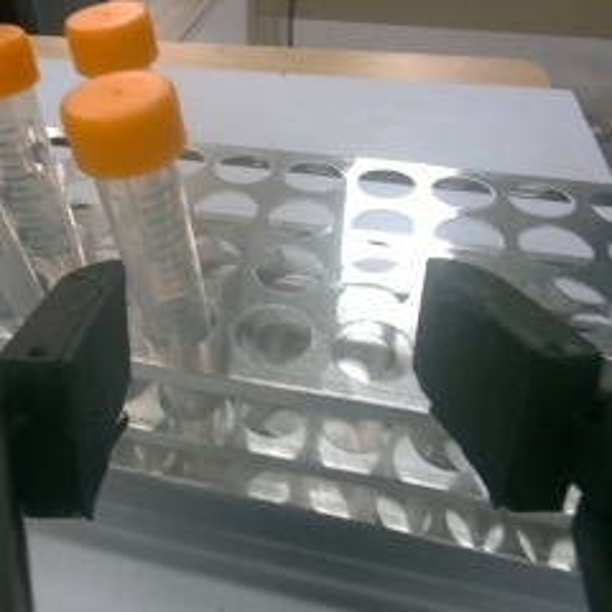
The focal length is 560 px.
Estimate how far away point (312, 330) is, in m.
0.13
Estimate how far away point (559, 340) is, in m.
0.07
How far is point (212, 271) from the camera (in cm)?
14.9
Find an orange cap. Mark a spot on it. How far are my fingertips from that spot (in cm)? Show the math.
Where the fingertips would meet: at (278, 338), depth ≈ 11.2 cm
Orange cap: at (108, 29), depth ≈ 12.6 cm
Forward = object depth - fingertip depth = 12.6 - 11.2 = 1.4 cm
Right of the fingertips ≈ -3.7 cm
Down from the fingertips ≈ -6.9 cm
Straight-line distance = √(forward² + right² + down²) = √(1.4² + (-3.7)² + (-6.9)²) = 8.0 cm
